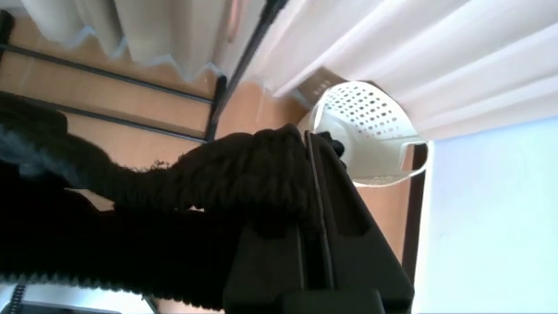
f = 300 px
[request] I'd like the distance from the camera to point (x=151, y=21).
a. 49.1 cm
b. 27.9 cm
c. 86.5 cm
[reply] c.
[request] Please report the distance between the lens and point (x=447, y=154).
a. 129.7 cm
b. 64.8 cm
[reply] a.
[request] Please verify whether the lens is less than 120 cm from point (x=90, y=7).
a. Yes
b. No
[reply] a.
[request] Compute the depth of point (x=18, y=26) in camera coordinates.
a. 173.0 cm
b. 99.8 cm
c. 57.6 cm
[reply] b.
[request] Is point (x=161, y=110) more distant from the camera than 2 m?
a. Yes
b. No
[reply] b.
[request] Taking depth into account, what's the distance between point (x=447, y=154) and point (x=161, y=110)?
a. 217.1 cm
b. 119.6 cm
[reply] b.
